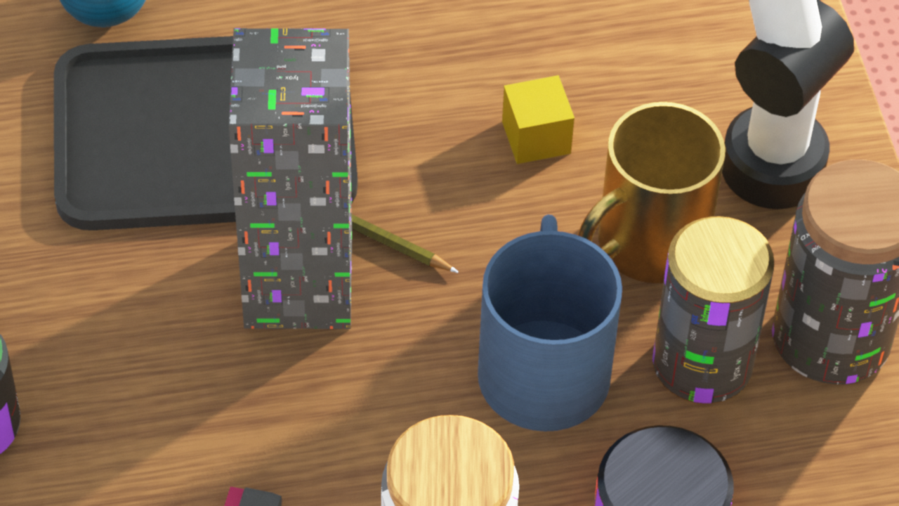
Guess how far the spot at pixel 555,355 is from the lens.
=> The spot at pixel 555,355 lies at roughly 1.60 m from the camera.
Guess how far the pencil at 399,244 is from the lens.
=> The pencil at 399,244 lies at roughly 1.74 m from the camera.
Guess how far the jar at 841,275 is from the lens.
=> The jar at 841,275 lies at roughly 1.59 m from the camera.
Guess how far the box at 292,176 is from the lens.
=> The box at 292,176 lies at roughly 1.58 m from the camera.
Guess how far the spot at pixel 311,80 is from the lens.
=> The spot at pixel 311,80 lies at roughly 1.56 m from the camera.
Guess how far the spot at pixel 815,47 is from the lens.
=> The spot at pixel 815,47 lies at roughly 1.68 m from the camera.
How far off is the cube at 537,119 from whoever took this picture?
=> From the lens, the cube at 537,119 is about 1.77 m away.
